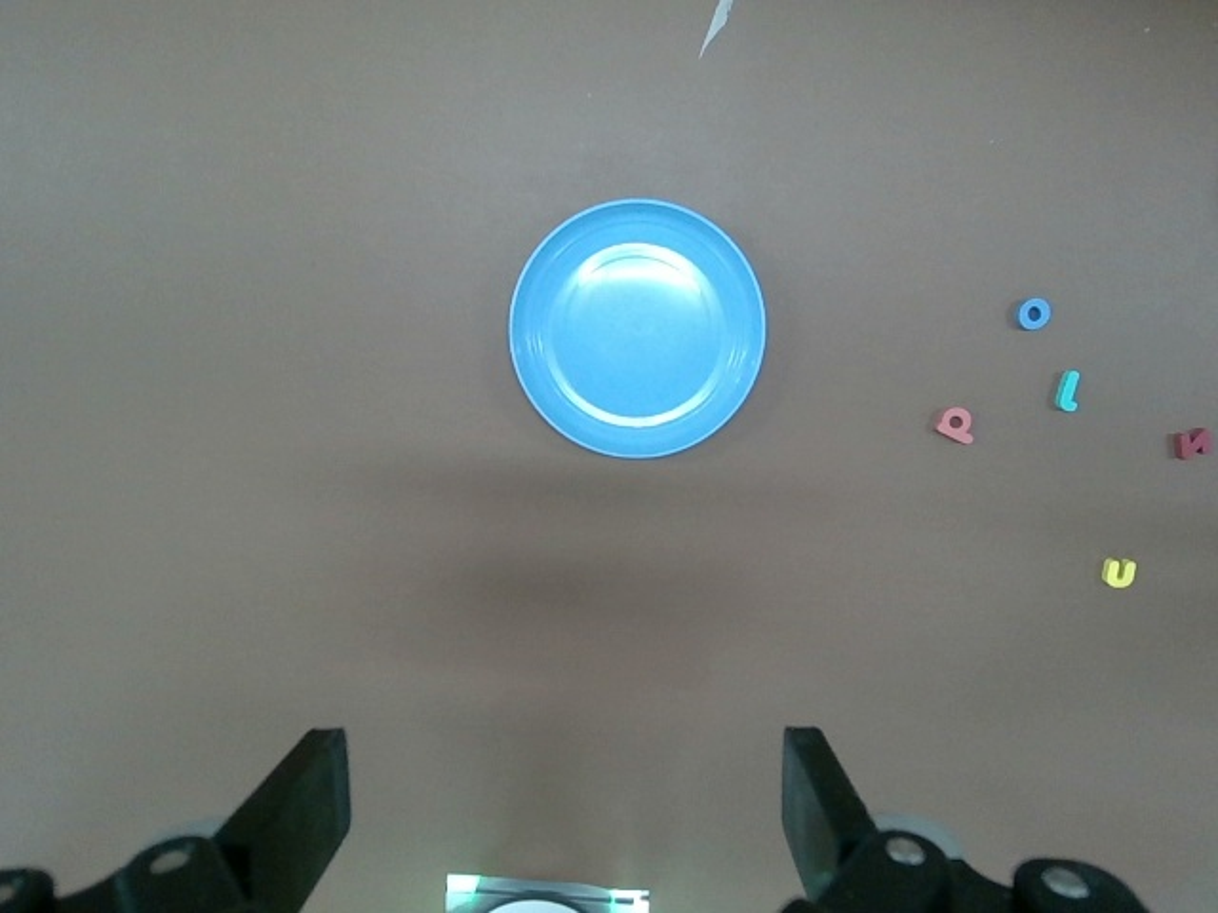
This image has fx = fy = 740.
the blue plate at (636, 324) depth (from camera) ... 0.584 meters.
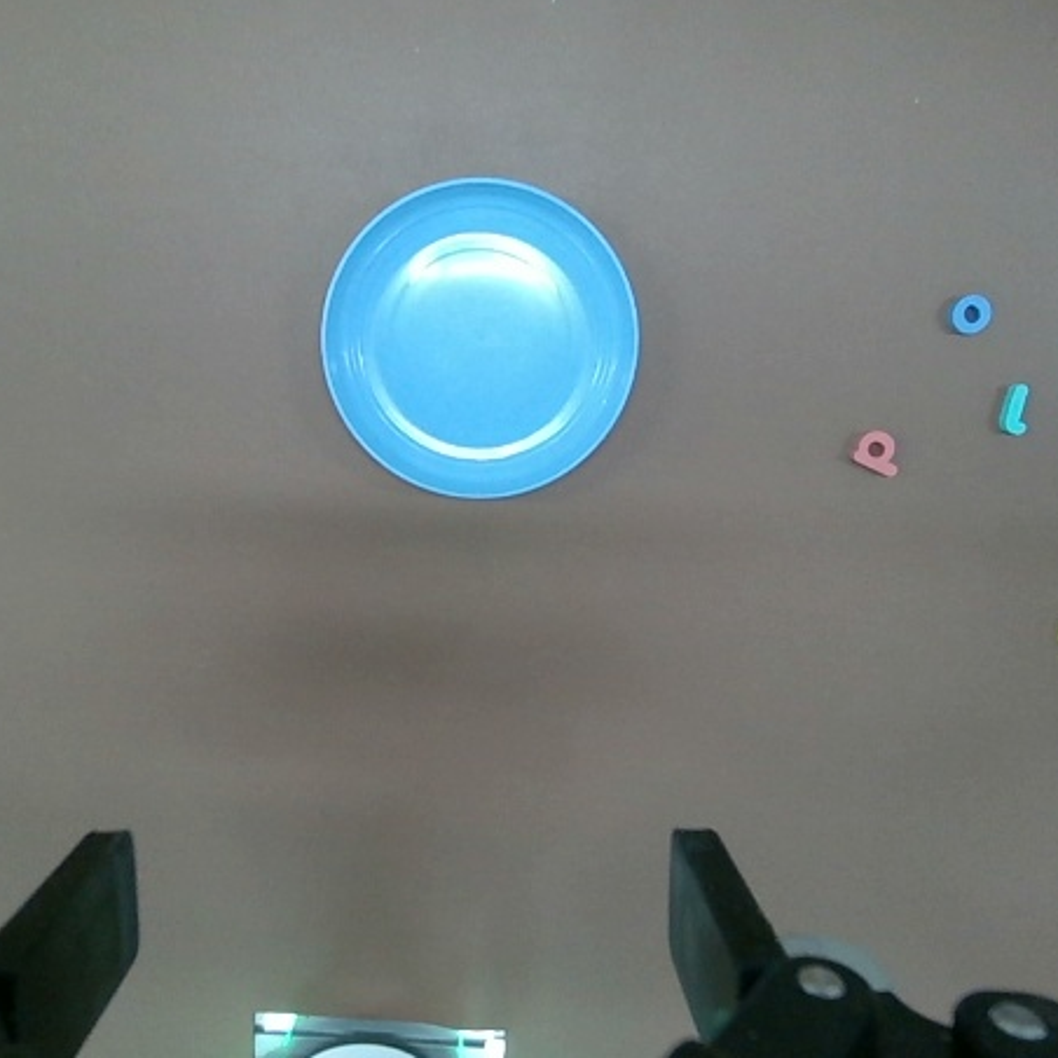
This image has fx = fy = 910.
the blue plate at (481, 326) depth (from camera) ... 0.580 meters.
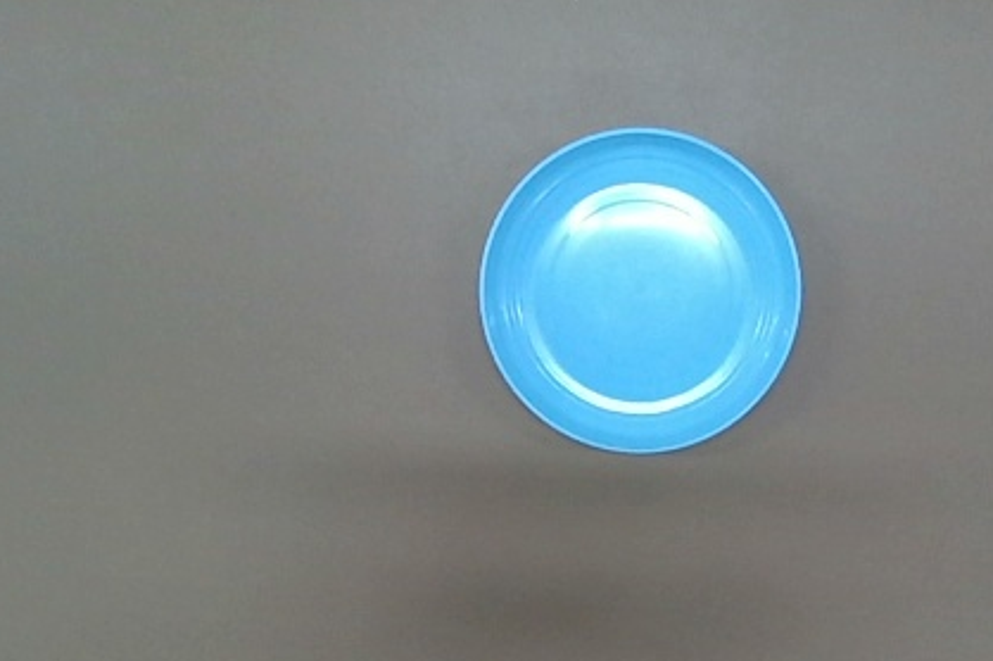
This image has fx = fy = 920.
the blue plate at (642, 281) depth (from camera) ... 0.581 meters.
